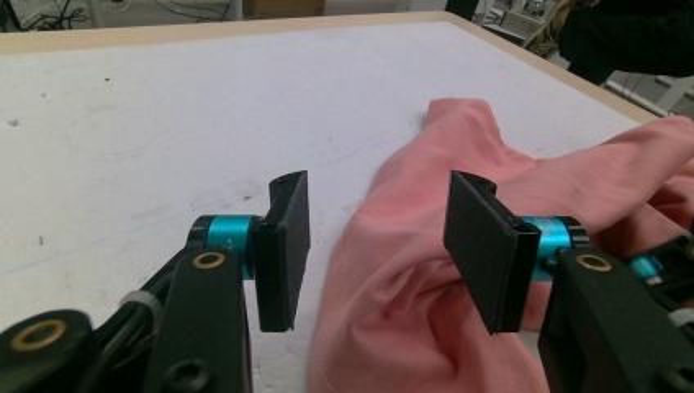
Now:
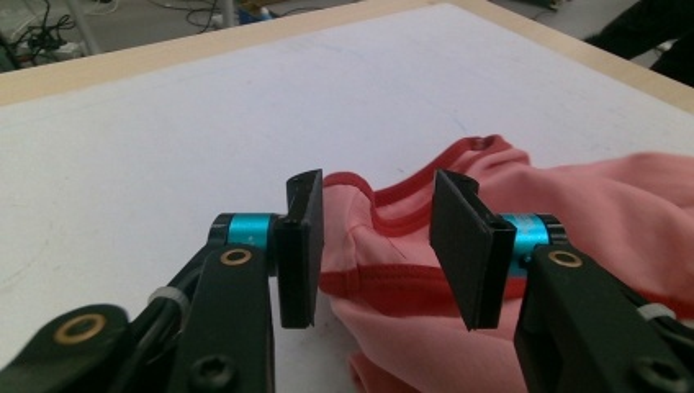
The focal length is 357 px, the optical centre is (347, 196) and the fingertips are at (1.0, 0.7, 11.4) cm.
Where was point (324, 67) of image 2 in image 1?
[350, 53]
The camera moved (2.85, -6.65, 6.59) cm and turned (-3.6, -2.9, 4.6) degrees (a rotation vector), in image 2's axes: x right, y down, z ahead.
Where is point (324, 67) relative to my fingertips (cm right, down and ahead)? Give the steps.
In image 1: (350, 53)
Lens distortion: small
With the camera's turn undone = (350, 53) rotated by (3.6, 2.9, -4.6) degrees = (356, 26)
Parallax in y = 26 - 67 = -41 px
Pixels from centre = 26 - 196 = -170 px
Depth = (focal length * move down - pixels from centre * move ahead) / parallax = (357 * (-6.65) - (-170) * 6.59) / (-41) = (-2374.05 - (-1120.3)) / (-41) = -1253.75 / (-41) = 30.6 cm
Right of the camera = (x - centre x) * depth / focal length = (324 - 347) * 30.6 / 357 = -2.0 cm
Down from the camera = (y - centre y) * depth / focal length = (67 - 196) * 30.6 / 357 = -11.1 cm
Offset = (right, down, depth) - fingertips = (-2.0, -11.1, 30.6) - (1.0, 0.7, 11.4) = (-3.0, -11.8, 19.2) cm
Would closing now pinch that exact spot? no
